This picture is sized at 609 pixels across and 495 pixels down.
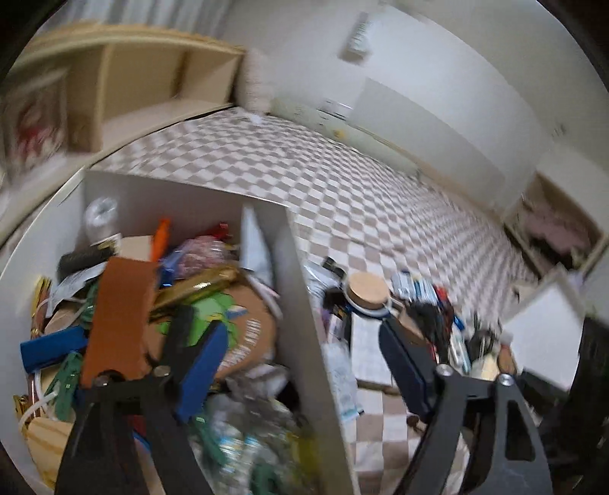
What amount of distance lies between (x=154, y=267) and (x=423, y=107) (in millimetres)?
1440

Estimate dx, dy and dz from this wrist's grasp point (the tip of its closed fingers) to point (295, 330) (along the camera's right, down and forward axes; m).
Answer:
(-0.005, 0.024, 0.062)

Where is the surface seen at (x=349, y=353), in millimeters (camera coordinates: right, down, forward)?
(61, 118, 281)

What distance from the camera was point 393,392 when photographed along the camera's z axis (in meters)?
0.264

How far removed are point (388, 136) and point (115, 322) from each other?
1.418 metres

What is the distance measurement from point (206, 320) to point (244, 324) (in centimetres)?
2.9

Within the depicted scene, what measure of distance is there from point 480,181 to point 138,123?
6.052 feet

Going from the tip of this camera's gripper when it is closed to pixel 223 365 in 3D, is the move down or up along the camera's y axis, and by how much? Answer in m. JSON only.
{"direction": "down", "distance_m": 0.032}

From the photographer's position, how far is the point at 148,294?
0.141 metres

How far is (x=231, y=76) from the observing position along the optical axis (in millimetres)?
736

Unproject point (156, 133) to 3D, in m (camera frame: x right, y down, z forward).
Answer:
(-0.399, -0.349, 0.479)

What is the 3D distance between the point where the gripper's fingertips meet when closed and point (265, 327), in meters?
0.049

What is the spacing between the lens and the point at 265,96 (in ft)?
2.848

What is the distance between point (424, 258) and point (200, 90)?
43.99 inches

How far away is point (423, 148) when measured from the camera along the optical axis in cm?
114.1

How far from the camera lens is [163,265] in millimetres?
201

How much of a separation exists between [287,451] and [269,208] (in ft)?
0.777

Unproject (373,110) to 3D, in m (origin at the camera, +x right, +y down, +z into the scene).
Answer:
(0.397, -0.835, 1.054)

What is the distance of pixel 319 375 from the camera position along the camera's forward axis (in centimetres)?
14.8

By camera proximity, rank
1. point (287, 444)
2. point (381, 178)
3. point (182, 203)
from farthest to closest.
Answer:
point (381, 178) → point (182, 203) → point (287, 444)

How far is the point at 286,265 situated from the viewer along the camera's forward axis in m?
0.235

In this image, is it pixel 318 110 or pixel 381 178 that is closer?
pixel 381 178

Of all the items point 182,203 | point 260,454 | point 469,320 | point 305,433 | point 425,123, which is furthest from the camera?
point 425,123

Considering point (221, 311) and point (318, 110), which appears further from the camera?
point (318, 110)

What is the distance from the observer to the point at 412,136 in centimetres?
110.7

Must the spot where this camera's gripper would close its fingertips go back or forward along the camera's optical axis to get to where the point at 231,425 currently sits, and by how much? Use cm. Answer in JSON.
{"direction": "back", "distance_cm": 2.1}
